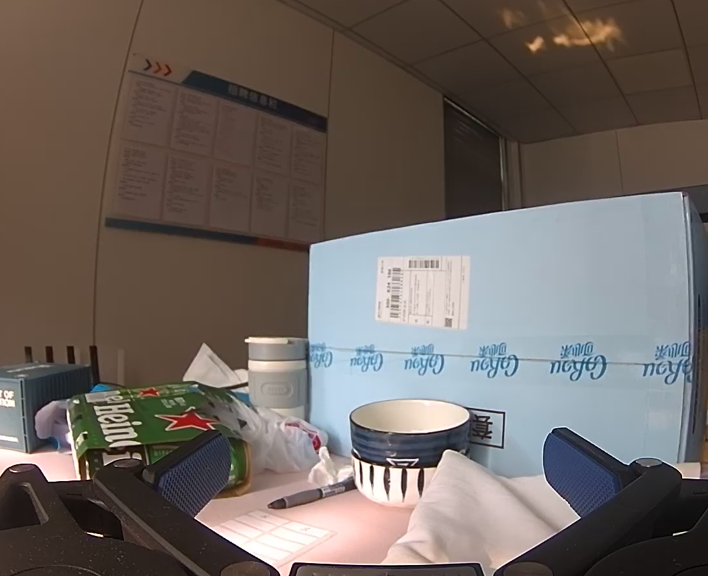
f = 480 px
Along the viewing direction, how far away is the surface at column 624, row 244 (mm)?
approx. 347 mm
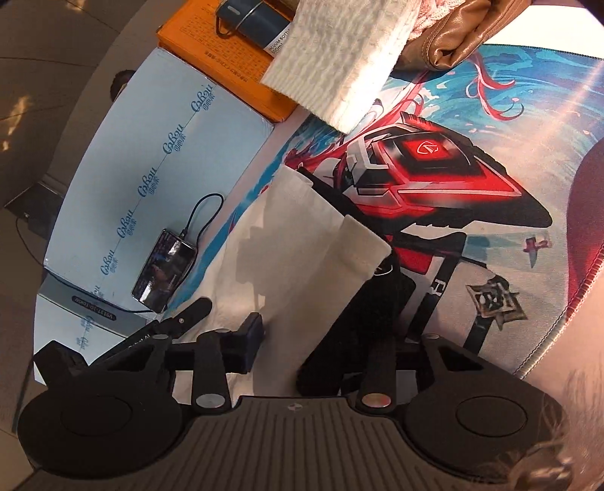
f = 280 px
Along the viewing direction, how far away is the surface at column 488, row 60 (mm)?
approx. 149 mm
